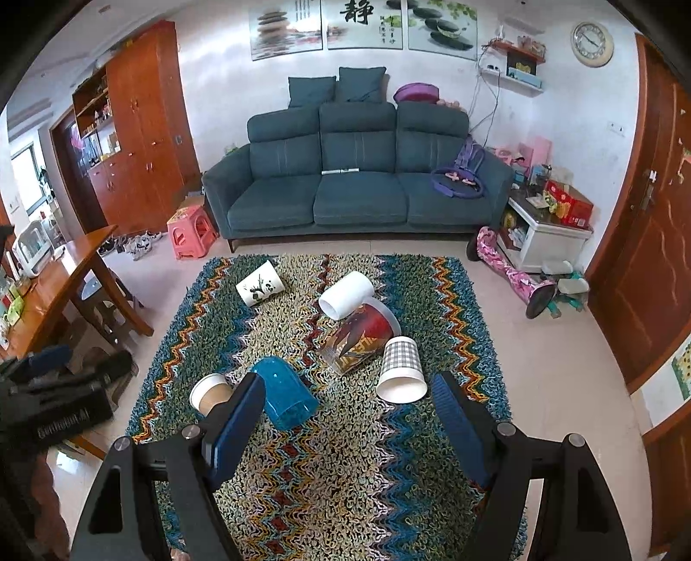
1. Can you measure the panda cup @ (259, 288) to the zigzag shag rug @ (302, 475)? A rough figure will do.
0.34m
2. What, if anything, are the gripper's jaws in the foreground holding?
The gripper's jaws are open and are not holding anything.
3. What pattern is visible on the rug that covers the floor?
The rug has multicoloured zigzag stripes running along it.
4. Depth of the checked cup @ (402, 367) from the viewer? A rough figure will do.
0.35m
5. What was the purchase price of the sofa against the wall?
The photo cannot show that.
